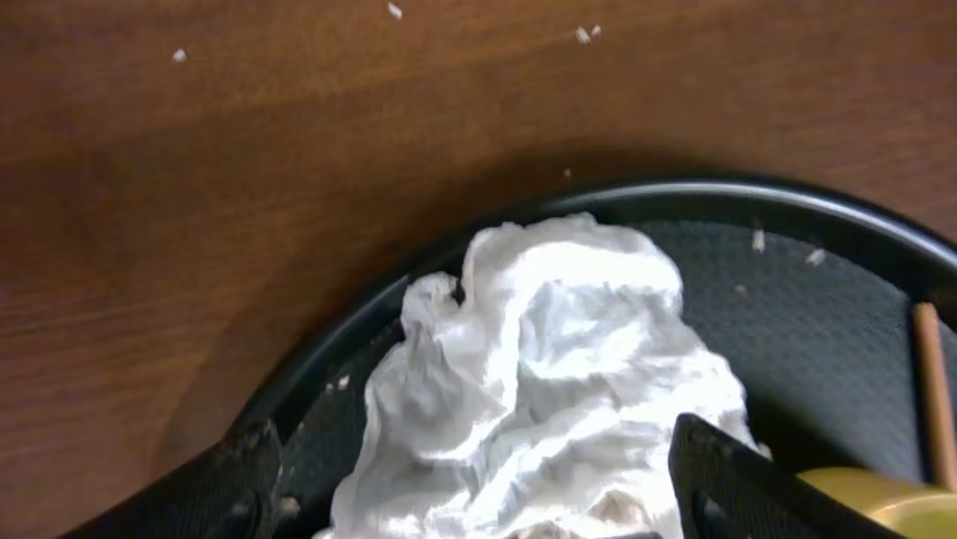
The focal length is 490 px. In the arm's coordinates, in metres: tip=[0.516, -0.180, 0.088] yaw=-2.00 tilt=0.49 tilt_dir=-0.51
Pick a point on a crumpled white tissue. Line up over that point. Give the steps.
Crumpled white tissue: pixel (546, 360)
Going straight down, the gripper lands at: (469, 390)
Gap right in the picture ≈ 0.024 m
Gap up in the picture ≈ 0.009 m
Picture right, in the arm's axes = (cos(yaw), sin(yaw)) = (cos(-2.00), sin(-2.00)) = (-0.416, -0.909)
Picture up, in the arm's axes = (-sin(yaw), cos(yaw)) = (0.909, -0.416)
Move = gap right * picture right + gap up * picture up = 0.024 * (-0.416, -0.909) + 0.009 * (0.909, -0.416) = (-0.002, -0.026) m
Goal = tip + move = (0.516, -0.180) + (-0.002, -0.026) = (0.514, -0.206) m
Distance to move = sqrt((-0.002)^2 + (-0.026)^2) = 0.026 m
Lined up already (within 0.02 m)? 0.026 >= 0.02, so no
